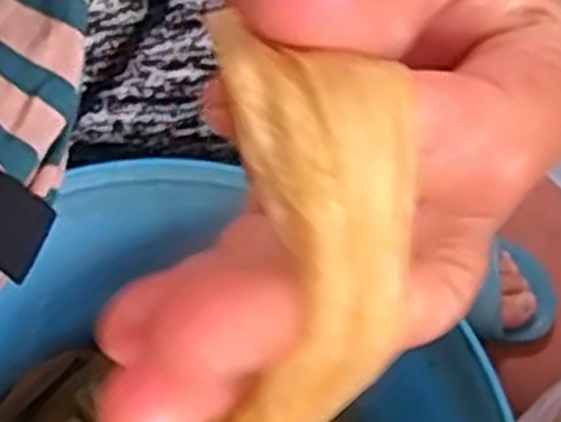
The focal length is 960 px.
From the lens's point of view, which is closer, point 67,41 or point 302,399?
point 302,399

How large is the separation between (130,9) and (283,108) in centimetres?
29.9

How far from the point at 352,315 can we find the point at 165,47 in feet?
0.952

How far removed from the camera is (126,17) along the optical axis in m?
0.415

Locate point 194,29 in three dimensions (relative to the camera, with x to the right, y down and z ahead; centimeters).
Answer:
(-3.6, -7.6, 40.5)

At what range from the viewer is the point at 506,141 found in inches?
5.71

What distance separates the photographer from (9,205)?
0.343 meters

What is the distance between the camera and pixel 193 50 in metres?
0.415

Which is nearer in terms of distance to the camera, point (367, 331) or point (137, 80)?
point (367, 331)

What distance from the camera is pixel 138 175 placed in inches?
16.76

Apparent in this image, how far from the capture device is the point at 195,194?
44.7 cm

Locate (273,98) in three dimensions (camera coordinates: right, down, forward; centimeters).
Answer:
(-0.1, -1.5, 13.3)

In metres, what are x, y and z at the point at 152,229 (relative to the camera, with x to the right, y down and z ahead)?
(-0.064, 0.009, 0.481)

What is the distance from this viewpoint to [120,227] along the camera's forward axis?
0.474 meters

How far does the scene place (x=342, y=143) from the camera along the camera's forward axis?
0.133 m

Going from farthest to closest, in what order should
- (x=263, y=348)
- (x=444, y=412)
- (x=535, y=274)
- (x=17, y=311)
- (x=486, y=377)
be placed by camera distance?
(x=535, y=274)
(x=17, y=311)
(x=444, y=412)
(x=486, y=377)
(x=263, y=348)

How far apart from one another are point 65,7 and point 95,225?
135 mm

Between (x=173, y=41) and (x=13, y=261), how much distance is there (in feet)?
0.389

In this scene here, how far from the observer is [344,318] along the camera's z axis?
0.442 ft

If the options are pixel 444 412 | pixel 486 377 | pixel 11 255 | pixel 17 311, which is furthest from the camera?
pixel 17 311

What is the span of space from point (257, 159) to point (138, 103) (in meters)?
0.306

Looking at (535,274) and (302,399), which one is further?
(535,274)

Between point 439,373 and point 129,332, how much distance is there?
0.302m
